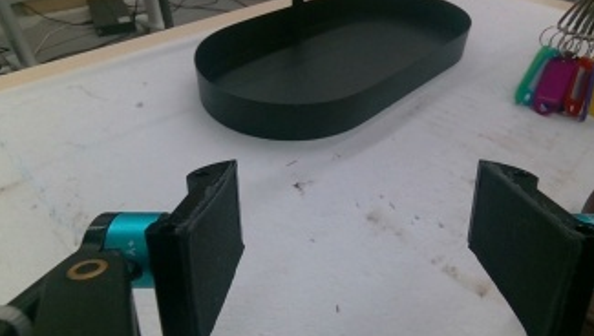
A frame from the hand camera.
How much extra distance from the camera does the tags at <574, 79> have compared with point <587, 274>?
237 mm

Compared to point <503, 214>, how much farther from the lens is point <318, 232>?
129 mm

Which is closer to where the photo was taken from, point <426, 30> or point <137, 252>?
point <137, 252>

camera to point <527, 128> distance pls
297 mm

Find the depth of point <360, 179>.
253 mm

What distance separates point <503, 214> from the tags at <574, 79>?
287 mm

